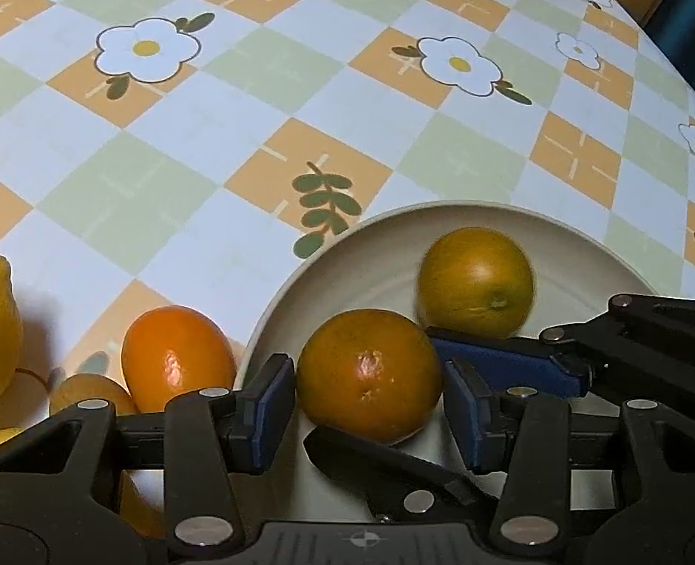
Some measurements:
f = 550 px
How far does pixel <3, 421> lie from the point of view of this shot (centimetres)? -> Roughly 15.6 cm.
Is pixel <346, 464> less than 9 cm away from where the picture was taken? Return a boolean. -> false
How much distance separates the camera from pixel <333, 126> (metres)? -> It's 0.258 m away.
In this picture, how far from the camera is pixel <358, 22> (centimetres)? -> Close to 30.9 cm.
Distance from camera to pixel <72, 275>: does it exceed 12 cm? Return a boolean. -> true
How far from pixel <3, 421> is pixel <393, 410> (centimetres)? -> Around 12.8 cm, point to point.
